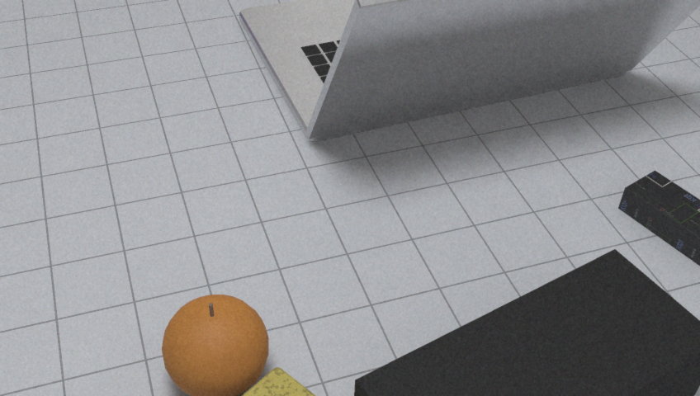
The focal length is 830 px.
Tell me how far into the scene the laptop at x=443, y=53 sits, measured from the camera. Give it in cm. -> 65.4 cm
Tell me how far into the scene the surface at x=270, y=219 sits, measured from the camera. Give it in cm. -> 67.0 cm
Tell me how far into the scene the surface at x=310, y=52 sits, measured from the camera. Give it in cm. -> 83.3 cm
Tell me how far into the scene the surface at x=465, y=1 sits, measured from the camera. Give it in cm. -> 58.3 cm
Tell me how far into the scene the surface at x=679, y=223 sits, measured from the camera. Give it in cm. -> 64.5 cm
